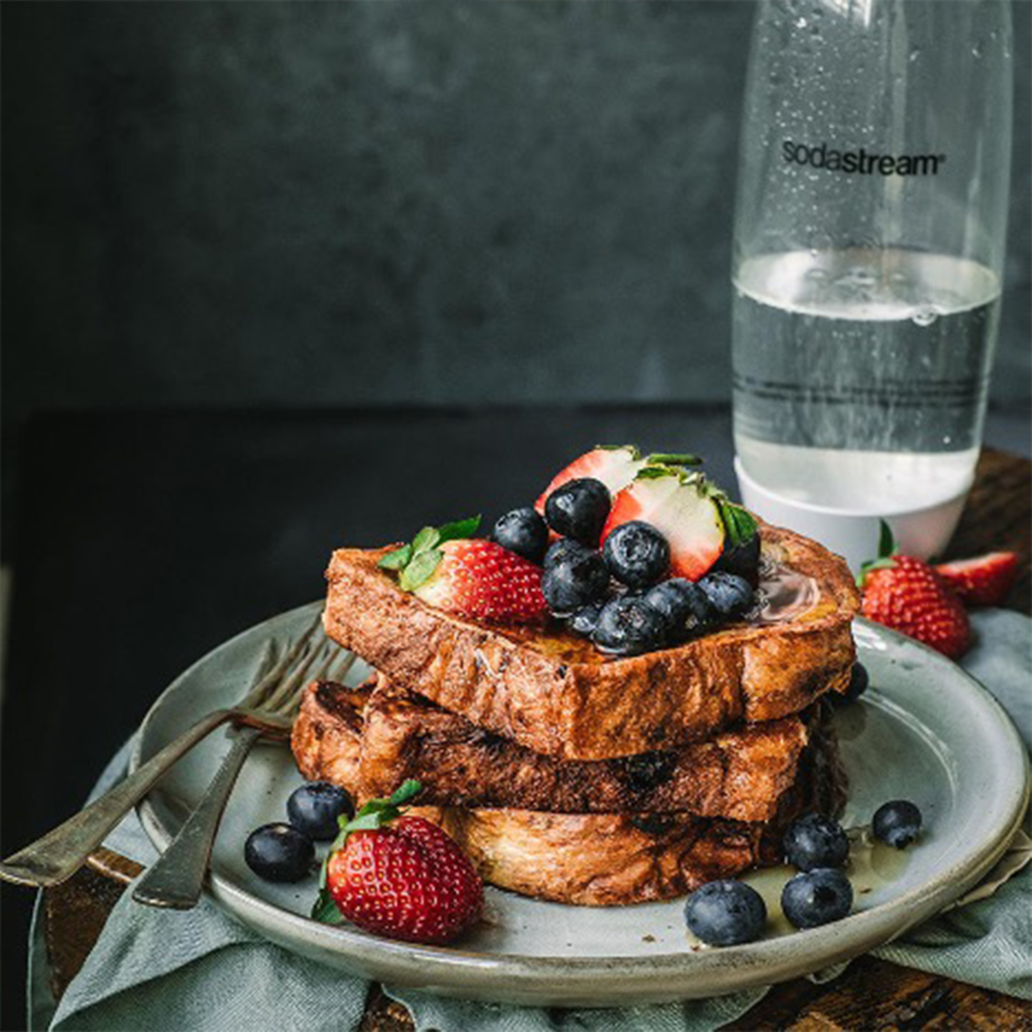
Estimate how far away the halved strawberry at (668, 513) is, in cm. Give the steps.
Edges: (602, 536), (725, 536)
Physical size ≈ 2.8 cm
Size in the image = 725 - 602 = 123 px
Focal length ≈ 2870 px
Distance from the camera = focal length × physical size / size in the image = 2870 × 2.8 / 123 = 65.3 cm
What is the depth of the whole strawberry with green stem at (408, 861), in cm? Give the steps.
Edges: (312, 907), (484, 906)
Physical size ≈ 3.7 cm
Size in the image = √((484 - 312)² + (907 - 906)²) = 172 px
Distance from the camera = focal length × physical size / size in the image = 2870 × 3.7 / 172 = 61.7 cm
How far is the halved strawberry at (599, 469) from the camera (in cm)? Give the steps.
Edges: (535, 509), (644, 461)
Physical size ≈ 2.9 cm
Size in the image = √((644 - 535)² + (509 - 461)²) = 119 px
Distance from the camera = focal length × physical size / size in the image = 2870 × 2.9 / 119 = 69.9 cm
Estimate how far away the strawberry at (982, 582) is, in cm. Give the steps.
Edges: (937, 573), (1019, 556)
Physical size ≈ 2.4 cm
Size in the image = √((1019 - 937)² + (573 - 556)²) = 84 px
Distance from the camera = focal length × physical size / size in the image = 2870 × 2.4 / 84 = 82.0 cm
